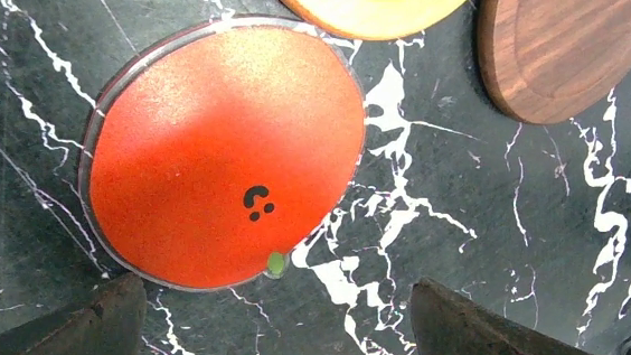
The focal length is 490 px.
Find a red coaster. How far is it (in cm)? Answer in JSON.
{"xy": [225, 155], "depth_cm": 13.4}
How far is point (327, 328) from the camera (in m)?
0.199
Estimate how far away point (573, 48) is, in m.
0.171
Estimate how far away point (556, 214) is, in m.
0.229
